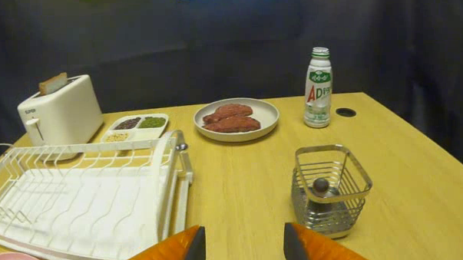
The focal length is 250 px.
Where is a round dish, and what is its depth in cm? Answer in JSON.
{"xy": [264, 110], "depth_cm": 65.5}
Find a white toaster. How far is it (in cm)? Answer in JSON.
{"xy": [59, 114], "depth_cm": 43.3}
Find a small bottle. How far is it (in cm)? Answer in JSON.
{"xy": [319, 70], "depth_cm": 51.3}
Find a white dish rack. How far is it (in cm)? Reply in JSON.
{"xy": [76, 210], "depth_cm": 31.0}
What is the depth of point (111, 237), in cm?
26.9
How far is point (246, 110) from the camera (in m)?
0.655
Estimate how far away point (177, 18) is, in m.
0.670
